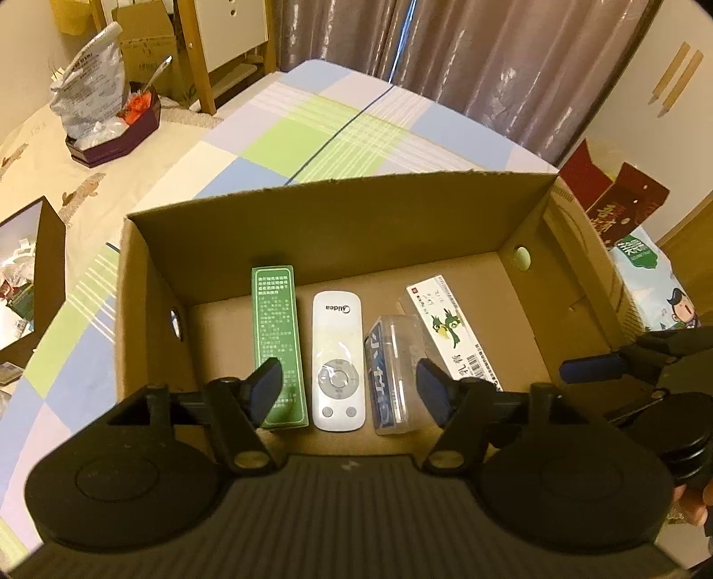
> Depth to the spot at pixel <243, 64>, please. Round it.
~104 cm
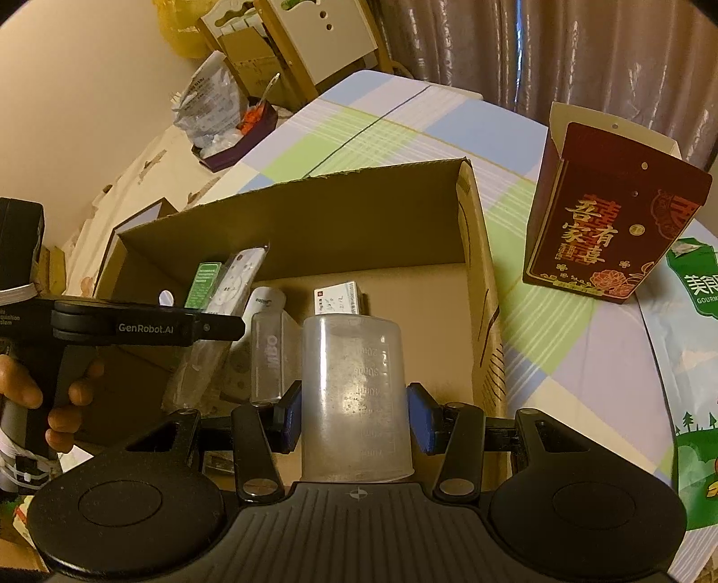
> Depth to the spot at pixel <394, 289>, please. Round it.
~31 cm
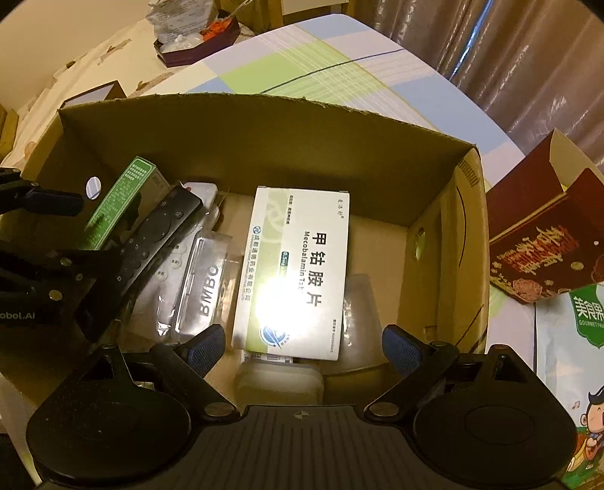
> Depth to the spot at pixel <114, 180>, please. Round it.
~27 cm
